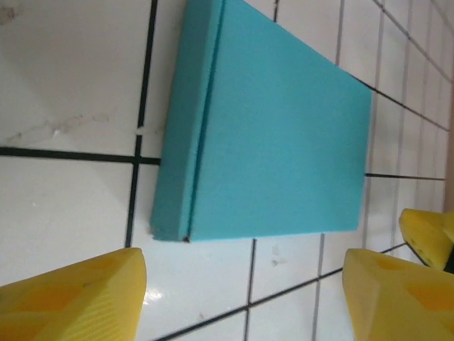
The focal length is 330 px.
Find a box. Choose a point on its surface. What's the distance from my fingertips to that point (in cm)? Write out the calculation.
Where the fingertips would meet: pixel (243, 263), depth: about 9.4 cm
Box: pixel (273, 126), depth: about 19.9 cm
Ahead = object depth - fingertip depth = 19.9 - 9.4 = 10.5 cm
Right of the fingertips: about 2.0 cm
Down from the fingertips: about -4.5 cm
Straight-line distance = sqrt(ahead^2 + right^2 + down^2) = sqrt(10.5^2 + 2.0^2 + (-4.5)^2) = 11.6 cm
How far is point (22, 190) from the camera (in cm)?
13.1
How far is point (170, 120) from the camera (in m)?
0.176
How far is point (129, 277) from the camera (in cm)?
8.1
